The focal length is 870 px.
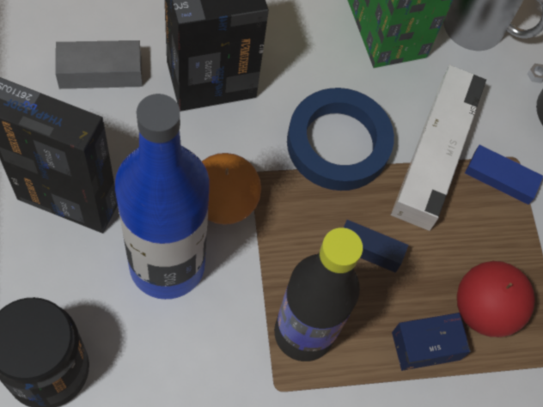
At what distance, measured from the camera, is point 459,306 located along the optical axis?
847mm

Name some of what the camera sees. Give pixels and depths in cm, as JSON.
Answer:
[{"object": "mug", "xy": [489, 20], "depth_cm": 96.2}, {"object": "box", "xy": [430, 341], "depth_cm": 82.5}]

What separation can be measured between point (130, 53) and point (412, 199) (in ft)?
1.11

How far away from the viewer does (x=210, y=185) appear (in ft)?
2.77

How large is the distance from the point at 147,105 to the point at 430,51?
0.48 metres

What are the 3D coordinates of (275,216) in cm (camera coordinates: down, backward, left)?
(1.4, -90.3, -0.4)

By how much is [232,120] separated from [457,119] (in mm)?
243

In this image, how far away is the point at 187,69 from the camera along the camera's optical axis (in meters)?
0.87

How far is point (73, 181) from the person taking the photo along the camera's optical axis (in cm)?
78.5

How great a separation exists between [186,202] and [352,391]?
0.28 meters

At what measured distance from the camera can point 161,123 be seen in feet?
1.96

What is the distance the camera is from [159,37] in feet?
3.23

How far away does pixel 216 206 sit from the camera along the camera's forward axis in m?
0.85

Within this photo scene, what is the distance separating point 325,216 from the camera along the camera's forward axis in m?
0.91

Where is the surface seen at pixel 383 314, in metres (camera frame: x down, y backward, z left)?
(0.112, -0.870, -0.113)
